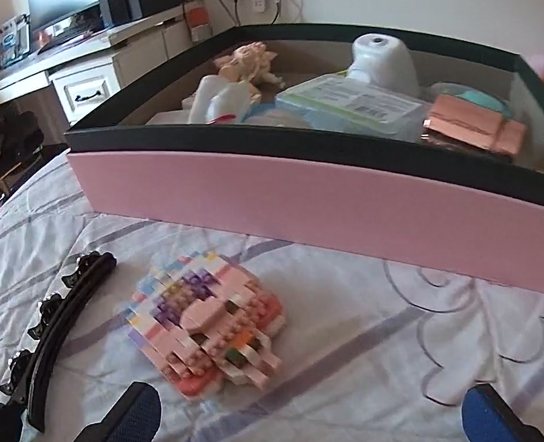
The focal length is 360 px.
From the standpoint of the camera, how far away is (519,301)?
13.0 centimetres

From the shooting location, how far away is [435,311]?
0.436 ft

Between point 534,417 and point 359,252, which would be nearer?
point 534,417

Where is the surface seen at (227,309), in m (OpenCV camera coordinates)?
(-0.016, 0.030, 0.123)

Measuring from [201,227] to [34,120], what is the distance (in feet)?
6.105

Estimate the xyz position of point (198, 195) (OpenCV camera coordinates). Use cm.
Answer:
(-3.6, -1.3, 17.6)

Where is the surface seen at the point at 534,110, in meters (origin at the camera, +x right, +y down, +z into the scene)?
(0.187, -0.092, 0.206)

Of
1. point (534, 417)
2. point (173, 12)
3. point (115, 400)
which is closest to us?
point (534, 417)

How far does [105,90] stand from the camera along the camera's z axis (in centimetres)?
97.6

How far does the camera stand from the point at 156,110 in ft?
0.838

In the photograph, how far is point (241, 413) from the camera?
0.112 metres

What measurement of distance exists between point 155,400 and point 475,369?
116 mm

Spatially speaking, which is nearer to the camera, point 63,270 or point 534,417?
point 534,417

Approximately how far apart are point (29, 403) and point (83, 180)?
0.133 metres

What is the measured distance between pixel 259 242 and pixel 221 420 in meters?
0.088

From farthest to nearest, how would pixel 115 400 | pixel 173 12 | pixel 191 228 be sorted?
pixel 173 12, pixel 191 228, pixel 115 400

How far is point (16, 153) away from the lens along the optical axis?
4.520 ft

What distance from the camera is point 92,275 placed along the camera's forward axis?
163 millimetres

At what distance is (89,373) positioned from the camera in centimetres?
12.9

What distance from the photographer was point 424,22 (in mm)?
1056

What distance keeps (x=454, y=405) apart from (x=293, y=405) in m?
0.058

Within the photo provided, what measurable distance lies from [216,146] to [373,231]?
7.7 centimetres

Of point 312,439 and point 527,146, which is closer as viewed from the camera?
point 312,439
